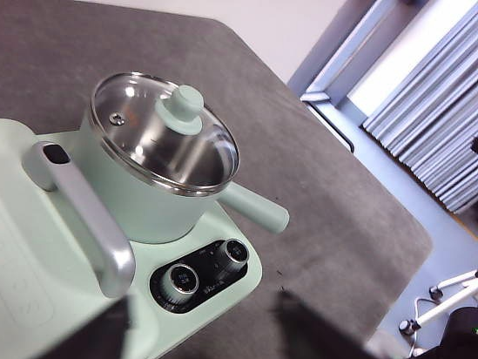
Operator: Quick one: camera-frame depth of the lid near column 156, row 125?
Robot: From where the picture was taken, the lid near column 156, row 125 is about 361 millimetres away.
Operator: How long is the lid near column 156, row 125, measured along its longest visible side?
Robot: In the real world, the longest dimension of the lid near column 156, row 125 is about 150 millimetres.
